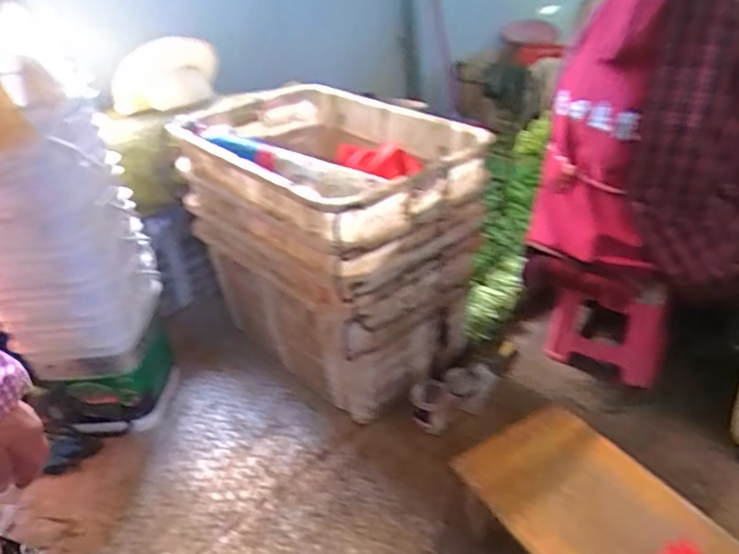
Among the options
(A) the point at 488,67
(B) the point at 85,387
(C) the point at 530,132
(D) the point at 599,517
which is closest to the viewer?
(D) the point at 599,517

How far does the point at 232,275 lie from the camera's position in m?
1.356

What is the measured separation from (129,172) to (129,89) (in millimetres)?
352

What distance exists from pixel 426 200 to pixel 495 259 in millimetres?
616

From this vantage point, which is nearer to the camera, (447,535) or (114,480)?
(447,535)

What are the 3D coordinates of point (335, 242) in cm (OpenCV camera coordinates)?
(-6.0, -6.0, 96.0)

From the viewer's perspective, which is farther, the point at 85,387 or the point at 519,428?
the point at 85,387

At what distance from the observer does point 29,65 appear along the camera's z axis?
0.906 meters

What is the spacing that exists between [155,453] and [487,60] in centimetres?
163.0

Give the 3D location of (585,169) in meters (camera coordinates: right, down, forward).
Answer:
(0.444, -0.222, 1.135)

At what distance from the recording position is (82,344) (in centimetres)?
114.7

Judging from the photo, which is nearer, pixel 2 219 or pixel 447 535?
pixel 2 219

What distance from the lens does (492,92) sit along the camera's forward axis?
6.714 feet

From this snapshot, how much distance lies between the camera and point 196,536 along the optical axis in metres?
1.089

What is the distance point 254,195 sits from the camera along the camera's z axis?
108.8cm

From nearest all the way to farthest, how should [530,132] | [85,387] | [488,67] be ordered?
[85,387], [488,67], [530,132]

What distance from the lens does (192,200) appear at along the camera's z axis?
1316mm

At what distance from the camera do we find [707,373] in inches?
48.86

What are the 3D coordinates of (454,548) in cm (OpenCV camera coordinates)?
(16.0, 50.9, 102.5)

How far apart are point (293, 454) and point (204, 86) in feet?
3.211

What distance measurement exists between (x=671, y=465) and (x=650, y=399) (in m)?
0.168

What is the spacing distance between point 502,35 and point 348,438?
147.9 cm

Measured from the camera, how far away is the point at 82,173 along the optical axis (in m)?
1.035
